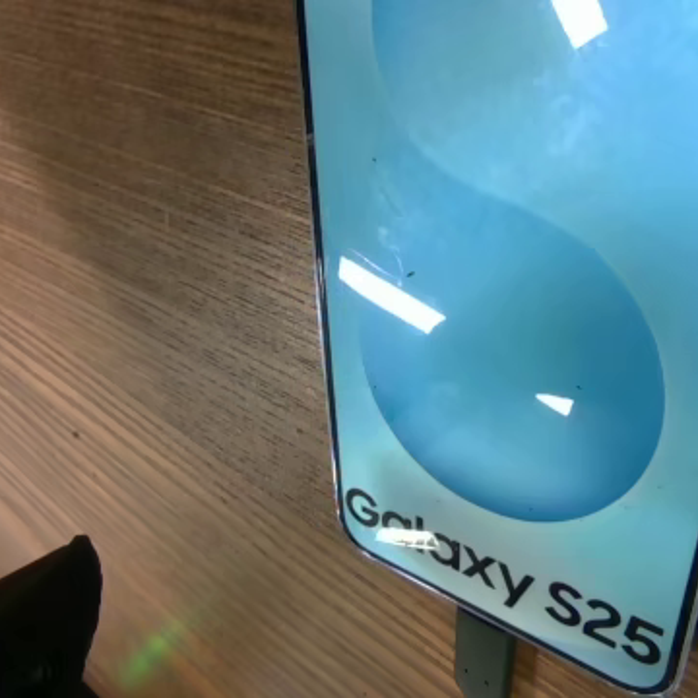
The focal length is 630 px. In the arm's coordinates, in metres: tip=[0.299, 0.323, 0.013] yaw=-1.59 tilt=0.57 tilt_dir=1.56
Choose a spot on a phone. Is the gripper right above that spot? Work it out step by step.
Phone: pixel (567, 144)
Going straight down, the gripper lands at: (444, 530)
Gap right in the picture ≈ 0.014 m
Gap up in the picture ≈ 0.063 m
Picture right, in the arm's axes = (cos(yaw), sin(yaw)) = (cos(-1.59), sin(-1.59)) = (-0.019, -1.000)
Picture up, in the arm's axes = (-sin(yaw), cos(yaw)) = (1.000, -0.019)
Move = gap right * picture right + gap up * picture up = 0.014 * (-0.019, -1.000) + 0.063 * (1.000, -0.019) = (0.063, -0.015) m
New position = tip + move = (0.299, 0.323) + (0.063, -0.015) = (0.362, 0.308) m
Distance to move = sqrt(0.063^2 + (-0.015)^2) = 0.065 m
Lined up (within 0.02 m)? 0.065 >= 0.02, so no
